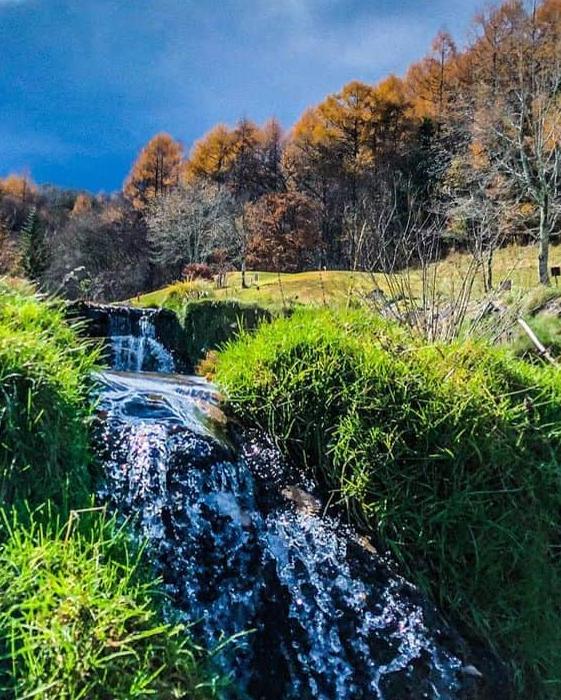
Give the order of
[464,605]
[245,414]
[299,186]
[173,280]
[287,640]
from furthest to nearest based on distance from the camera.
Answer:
1. [299,186]
2. [173,280]
3. [245,414]
4. [464,605]
5. [287,640]

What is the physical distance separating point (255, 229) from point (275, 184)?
16996 mm

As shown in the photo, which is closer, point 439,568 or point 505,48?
point 439,568

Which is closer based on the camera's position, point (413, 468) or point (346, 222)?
point (413, 468)

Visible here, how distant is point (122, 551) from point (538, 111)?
87.5 feet

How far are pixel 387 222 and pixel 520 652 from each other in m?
4.00

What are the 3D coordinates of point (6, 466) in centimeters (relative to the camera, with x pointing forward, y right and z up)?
(256, -113, -48)

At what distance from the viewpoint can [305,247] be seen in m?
39.6

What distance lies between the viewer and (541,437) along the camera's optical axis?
3.94 meters

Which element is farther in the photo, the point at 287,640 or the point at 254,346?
the point at 254,346

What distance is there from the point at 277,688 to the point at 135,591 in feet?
2.76

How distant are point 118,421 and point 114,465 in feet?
1.23

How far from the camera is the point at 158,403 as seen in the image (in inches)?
159

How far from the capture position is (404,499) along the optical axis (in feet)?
11.5

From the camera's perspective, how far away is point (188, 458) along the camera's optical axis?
3423 millimetres

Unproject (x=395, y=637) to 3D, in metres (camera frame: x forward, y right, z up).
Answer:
(2.96, 0.50, -1.29)

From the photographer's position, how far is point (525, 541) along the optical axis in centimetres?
354

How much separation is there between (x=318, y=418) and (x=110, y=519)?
1.59m

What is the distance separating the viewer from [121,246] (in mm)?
47941

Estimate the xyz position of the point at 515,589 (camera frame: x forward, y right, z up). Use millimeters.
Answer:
(3419, 1166, -1212)

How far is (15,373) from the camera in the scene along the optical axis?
9.06 feet

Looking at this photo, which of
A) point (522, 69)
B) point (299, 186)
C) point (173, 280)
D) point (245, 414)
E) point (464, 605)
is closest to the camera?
point (464, 605)

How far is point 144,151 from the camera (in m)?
61.4
